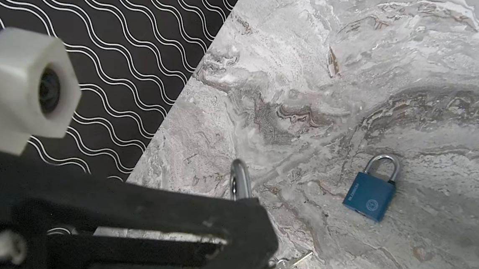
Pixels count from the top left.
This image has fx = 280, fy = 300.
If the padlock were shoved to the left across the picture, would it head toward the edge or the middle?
the middle
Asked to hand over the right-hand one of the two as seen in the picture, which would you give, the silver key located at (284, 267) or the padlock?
the padlock
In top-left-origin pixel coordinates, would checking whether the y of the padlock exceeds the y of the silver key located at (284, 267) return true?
no
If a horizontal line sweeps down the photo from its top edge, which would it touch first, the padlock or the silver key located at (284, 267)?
the padlock
